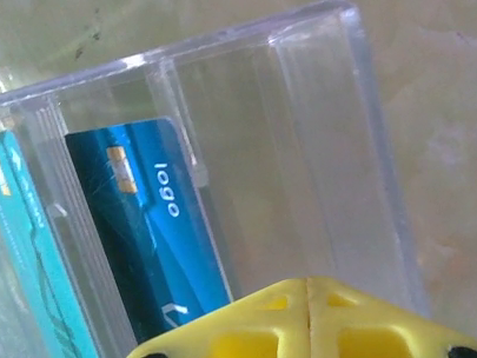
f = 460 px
Operator: How far is the teal credit card located at x=4, y=173 from me, looking through this camera, in metres?
Robot: 0.109 m
Operator: L/R offset to the teal credit card located at x=4, y=173 from the tips, in metres?
Robot: Left by 0.072 m
Operator: how far till the fingertips are even with the blue card located at x=134, y=178
Answer in metres.
Robot: 0.016 m
Operator: Figure out whether the blue card located at x=134, y=178 lies left or right of the hand.
Robot: Left
